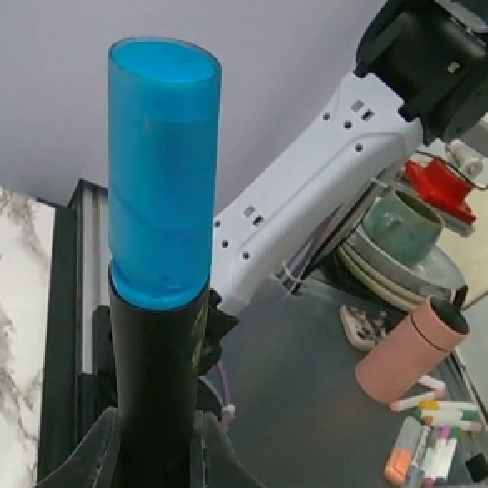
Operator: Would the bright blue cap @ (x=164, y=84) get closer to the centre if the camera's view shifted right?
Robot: no
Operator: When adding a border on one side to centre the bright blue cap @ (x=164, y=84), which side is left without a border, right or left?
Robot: right
